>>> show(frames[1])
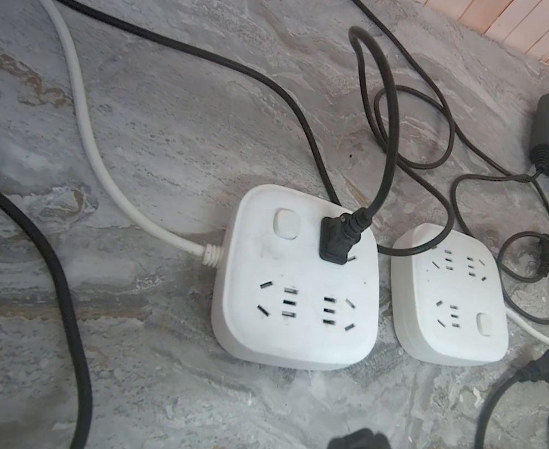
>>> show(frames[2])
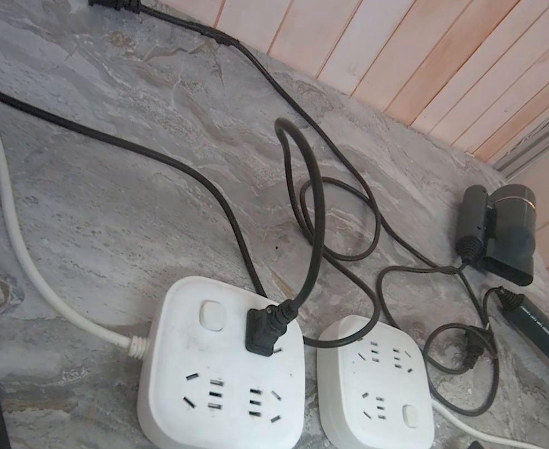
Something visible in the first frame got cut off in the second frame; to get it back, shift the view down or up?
Down.
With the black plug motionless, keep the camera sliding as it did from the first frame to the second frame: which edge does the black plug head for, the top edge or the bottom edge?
The bottom edge.
